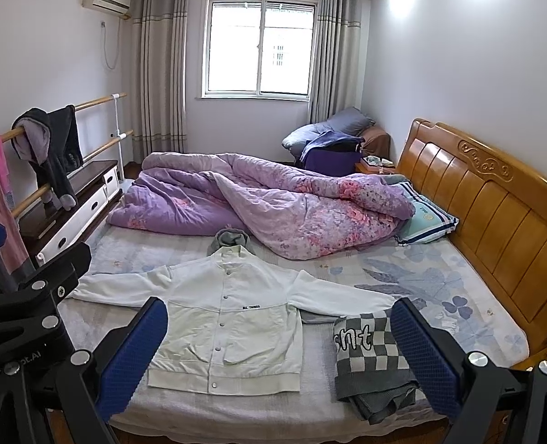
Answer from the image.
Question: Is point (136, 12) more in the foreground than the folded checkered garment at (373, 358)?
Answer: No

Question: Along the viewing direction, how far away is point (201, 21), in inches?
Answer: It's 90.8 inches away.

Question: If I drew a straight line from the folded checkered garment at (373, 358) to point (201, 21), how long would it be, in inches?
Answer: Around 121.4 inches.

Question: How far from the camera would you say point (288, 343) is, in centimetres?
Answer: 78.2 centimetres, roughly.

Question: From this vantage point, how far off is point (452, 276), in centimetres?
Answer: Point (452, 276) sits about 100.6 centimetres away.

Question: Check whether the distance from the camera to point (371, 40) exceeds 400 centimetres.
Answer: No

